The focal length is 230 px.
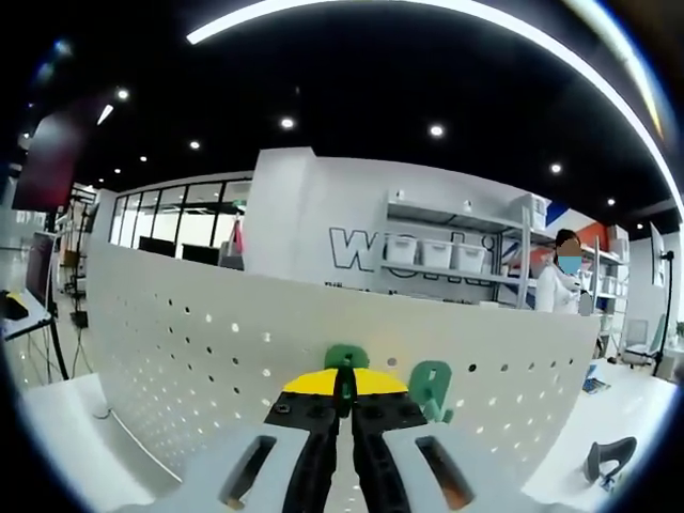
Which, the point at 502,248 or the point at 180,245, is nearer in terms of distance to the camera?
the point at 502,248

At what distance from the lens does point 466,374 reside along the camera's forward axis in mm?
112

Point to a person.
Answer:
(564, 285)

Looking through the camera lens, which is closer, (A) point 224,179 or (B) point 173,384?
(B) point 173,384

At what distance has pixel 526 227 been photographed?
5.620 feet

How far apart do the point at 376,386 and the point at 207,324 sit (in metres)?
0.126

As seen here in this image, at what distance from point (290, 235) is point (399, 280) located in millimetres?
1313

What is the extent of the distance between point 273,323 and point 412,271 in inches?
97.82

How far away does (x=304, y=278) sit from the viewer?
8.642ft

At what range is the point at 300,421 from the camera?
6.5cm

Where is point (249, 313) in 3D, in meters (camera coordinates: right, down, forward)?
(-0.062, 0.032, 0.134)

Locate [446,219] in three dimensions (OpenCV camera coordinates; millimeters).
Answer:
(1065, -473, 2192)

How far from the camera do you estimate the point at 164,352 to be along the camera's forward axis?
0.489 feet

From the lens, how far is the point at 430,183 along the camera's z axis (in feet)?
8.320

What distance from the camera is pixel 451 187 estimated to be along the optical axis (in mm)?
2497

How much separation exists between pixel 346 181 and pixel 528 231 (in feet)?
7.116

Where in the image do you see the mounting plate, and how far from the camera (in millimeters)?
(192, 342), 142 millimeters

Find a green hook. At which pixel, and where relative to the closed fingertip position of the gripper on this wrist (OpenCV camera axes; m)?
[345,357], offset (-0.011, -0.001, -0.003)

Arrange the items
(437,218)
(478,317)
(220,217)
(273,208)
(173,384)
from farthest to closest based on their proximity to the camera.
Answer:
(220,217) → (273,208) → (437,218) → (173,384) → (478,317)

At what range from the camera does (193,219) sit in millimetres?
3474
